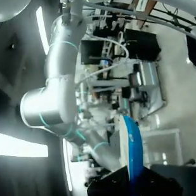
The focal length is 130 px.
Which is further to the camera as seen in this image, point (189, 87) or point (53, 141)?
point (53, 141)

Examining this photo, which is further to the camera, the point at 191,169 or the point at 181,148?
the point at 181,148

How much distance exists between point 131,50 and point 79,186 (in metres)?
5.047

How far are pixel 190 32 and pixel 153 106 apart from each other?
1339mm

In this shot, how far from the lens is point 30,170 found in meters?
3.103

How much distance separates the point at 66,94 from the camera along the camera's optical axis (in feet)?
1.242

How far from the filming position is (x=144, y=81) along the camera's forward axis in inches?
71.20

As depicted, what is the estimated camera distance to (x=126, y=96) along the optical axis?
7.937 feet

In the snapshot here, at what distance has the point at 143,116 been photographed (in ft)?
7.927

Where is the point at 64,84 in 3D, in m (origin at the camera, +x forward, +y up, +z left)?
(0.387, 0.042, 0.100)

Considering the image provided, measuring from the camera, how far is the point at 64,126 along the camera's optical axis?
505mm

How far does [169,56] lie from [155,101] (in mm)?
722

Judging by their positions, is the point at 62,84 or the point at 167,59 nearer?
the point at 62,84

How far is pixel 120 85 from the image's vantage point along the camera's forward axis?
216.7 cm

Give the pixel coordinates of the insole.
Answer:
[131,167]

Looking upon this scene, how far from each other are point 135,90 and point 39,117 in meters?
2.095

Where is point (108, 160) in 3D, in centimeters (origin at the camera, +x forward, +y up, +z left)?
(47.0, -23.7, -3.3)

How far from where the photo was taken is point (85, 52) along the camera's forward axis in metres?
2.073
